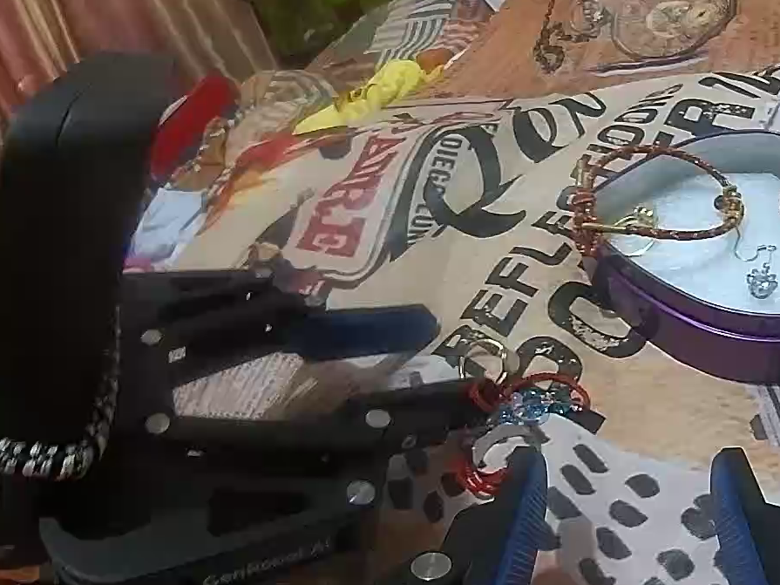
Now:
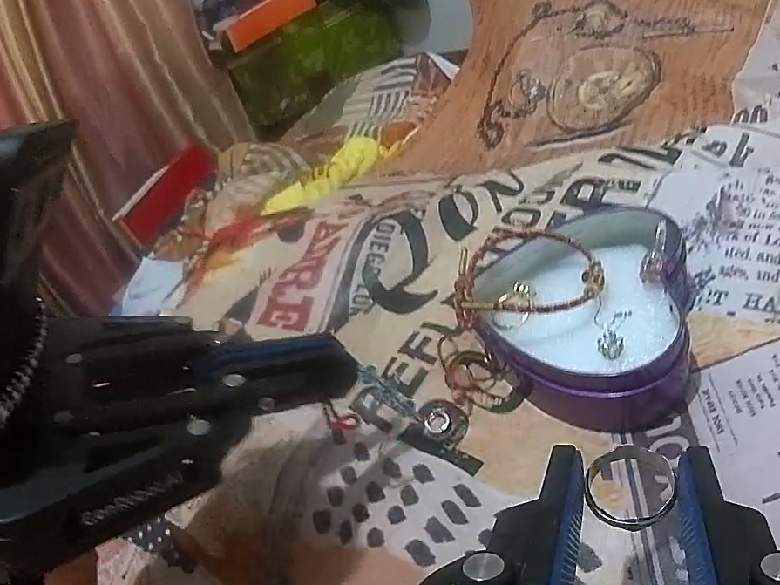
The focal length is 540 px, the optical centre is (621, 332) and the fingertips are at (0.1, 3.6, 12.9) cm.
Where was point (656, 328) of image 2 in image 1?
out of view
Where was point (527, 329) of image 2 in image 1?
[658, 259]
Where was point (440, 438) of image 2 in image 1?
[548, 385]
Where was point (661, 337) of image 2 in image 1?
out of view
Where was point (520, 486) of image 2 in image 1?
[657, 444]
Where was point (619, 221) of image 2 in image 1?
[747, 145]
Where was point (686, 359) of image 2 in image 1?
out of view
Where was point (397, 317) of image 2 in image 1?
[478, 241]
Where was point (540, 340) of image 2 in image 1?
[674, 272]
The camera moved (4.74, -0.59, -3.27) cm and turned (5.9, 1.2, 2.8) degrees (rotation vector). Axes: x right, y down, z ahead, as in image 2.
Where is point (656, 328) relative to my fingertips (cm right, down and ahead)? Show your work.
In image 1: out of view, so can't triangulate
Depth ≈ 21.7 cm
Right of the camera = (x - centre x) · depth / focal length = (656 - 621) · 21.7 / 540 = 1.4 cm
Down from the camera = (y - centre y) · depth / focal length = (328 - 332) · 21.7 / 540 = -0.2 cm
Offset = (right, down, depth) - fingertips = (1.4, -0.2, 21.7) - (0.1, 3.6, 12.9) = (1.3, -3.8, 8.8) cm
Between the fingers? no
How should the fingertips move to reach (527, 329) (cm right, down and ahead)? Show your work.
In image 1: (658, 259)
Lens distortion: small
Corrected for the turn = (658, 259) rotated by (-5.9, -1.2, -2.8) degrees = (644, 314)
Parallax in x = 644 - 527 = 117 px
Pixels from centre = 644 - 621 = 23 px
Depth = (focal length · move right - pixels from centre · move ahead) / parallax = (540 · 4.74 - 23 · (-3.27)) / 117 = (2559.6 - (-75.21)) / 117 = 2634.81 / 117 = 22.5 cm
Right of the camera = (x - centre x) · depth / focal length = (527 - 621) · 22.5 / 540 = -3.9 cm
Down from the camera = (y - centre y) · depth / focal length = (329 - 332) · 22.5 / 540 = -0.1 cm
Offset = (right, down, depth) - fingertips = (-3.9, -0.1, 22.5) - (0.1, 3.6, 12.9) = (-4.0, -3.7, 9.6) cm
Between the fingers? no
